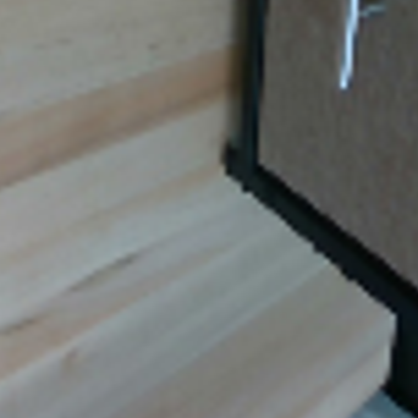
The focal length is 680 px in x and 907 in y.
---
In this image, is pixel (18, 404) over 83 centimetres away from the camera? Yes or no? no
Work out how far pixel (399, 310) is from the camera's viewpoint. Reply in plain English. As far as I can tell, pixel (399, 310) is 46.9 centimetres from the camera.
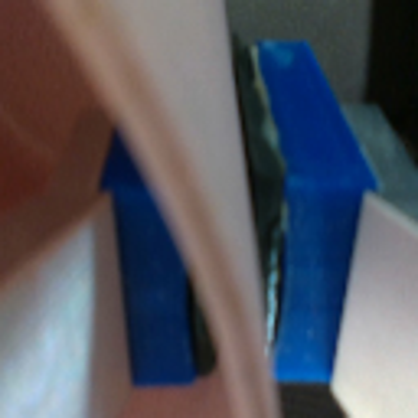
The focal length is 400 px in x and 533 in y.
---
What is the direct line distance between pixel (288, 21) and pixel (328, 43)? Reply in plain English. The direct distance between pixel (288, 21) and pixel (328, 43) works out to 6.1 centimetres.
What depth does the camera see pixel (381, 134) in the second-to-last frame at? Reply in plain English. In camera coordinates, pixel (381, 134) in the second-to-last frame has a depth of 45.7 centimetres.
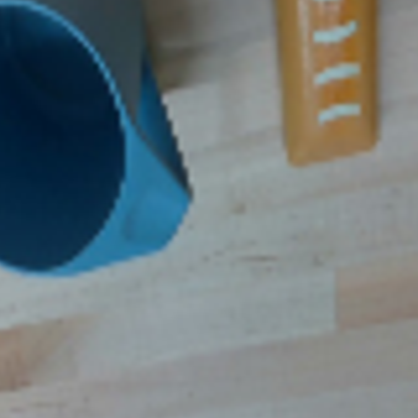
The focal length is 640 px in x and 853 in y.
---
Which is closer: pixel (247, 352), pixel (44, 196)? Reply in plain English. Pixel (247, 352) and pixel (44, 196) differ in depth, and the closer of them is pixel (44, 196).
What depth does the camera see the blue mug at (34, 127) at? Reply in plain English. From where the picture was taken, the blue mug at (34, 127) is about 32.3 centimetres away.
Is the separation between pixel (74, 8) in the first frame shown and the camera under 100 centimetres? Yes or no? yes
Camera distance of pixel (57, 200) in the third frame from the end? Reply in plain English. The photo places pixel (57, 200) in the third frame from the end at a depth of 47.4 centimetres.
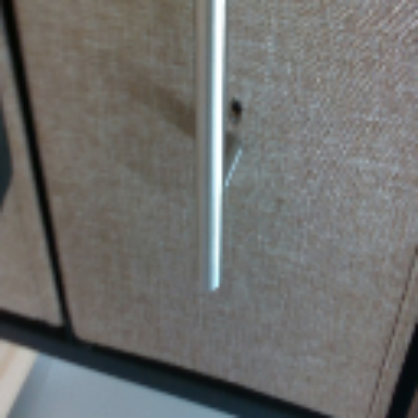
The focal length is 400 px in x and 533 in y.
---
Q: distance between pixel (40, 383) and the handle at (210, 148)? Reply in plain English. The estimated distance from the handle at (210, 148) to pixel (40, 383) is 65.5 centimetres.
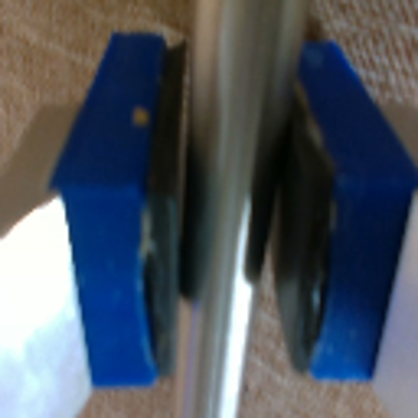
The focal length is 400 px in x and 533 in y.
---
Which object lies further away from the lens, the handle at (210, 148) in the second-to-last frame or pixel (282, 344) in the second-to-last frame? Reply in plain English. Of the two, the handle at (210, 148) in the second-to-last frame and pixel (282, 344) in the second-to-last frame, the farther is pixel (282, 344) in the second-to-last frame.
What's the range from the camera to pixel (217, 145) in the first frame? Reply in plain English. Pixel (217, 145) in the first frame lies at roughly 56.4 centimetres from the camera.
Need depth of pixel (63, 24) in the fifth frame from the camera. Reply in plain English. Relative to the camera, pixel (63, 24) in the fifth frame sits at a depth of 22.2 centimetres.
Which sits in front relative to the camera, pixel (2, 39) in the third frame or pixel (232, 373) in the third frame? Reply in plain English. Between pixel (2, 39) in the third frame and pixel (232, 373) in the third frame, the one that comes first in depth is pixel (2, 39) in the third frame.
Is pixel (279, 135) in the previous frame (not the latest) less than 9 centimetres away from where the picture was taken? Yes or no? no
